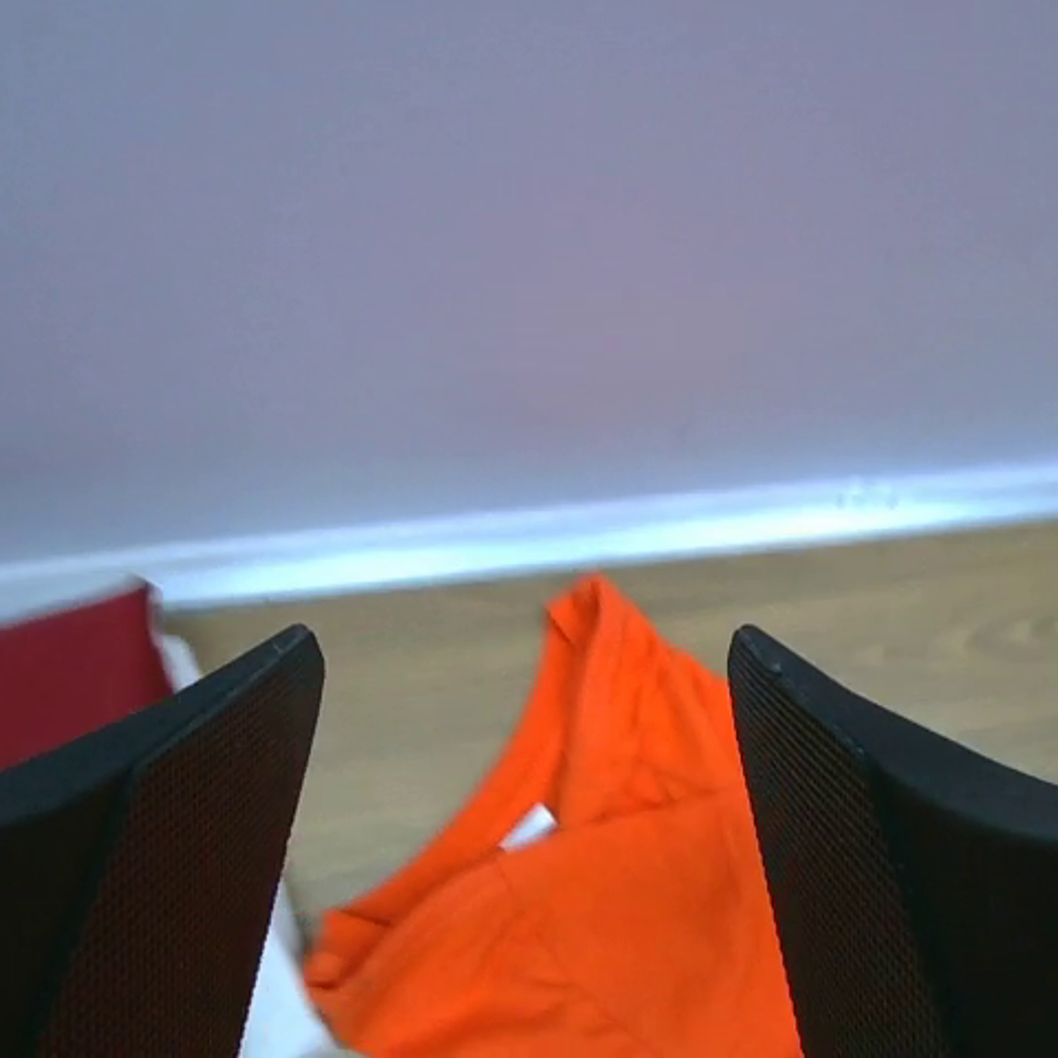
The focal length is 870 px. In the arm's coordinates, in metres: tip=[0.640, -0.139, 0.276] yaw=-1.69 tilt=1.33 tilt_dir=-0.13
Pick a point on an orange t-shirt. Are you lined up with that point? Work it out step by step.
Orange t-shirt: at (618, 935)
Where the gripper would land if it went straight down: (520, 837)
Error right in the image: about 0.042 m
Error up in the image: about -0.039 m
Image right, in the arm's axes = (cos(yaw), sin(yaw)) = (cos(-1.69), sin(-1.69)) = (-0.119, -0.993)
Image up, in the arm's axes = (-sin(yaw), cos(yaw)) = (0.993, -0.119)
Move = error right * image right + error up * image up = 0.042 * (-0.119, -0.993) + (-0.039) * (0.993, -0.119) = (-0.044, -0.037) m
Goal = tip + move = (0.640, -0.139) + (-0.044, -0.037) = (0.596, -0.176) m
Length of the move = sqrt((-0.044)^2 + (-0.037)^2) = 0.057 m
Lined up (within 0.02 m)? 0.057 >= 0.02, so no
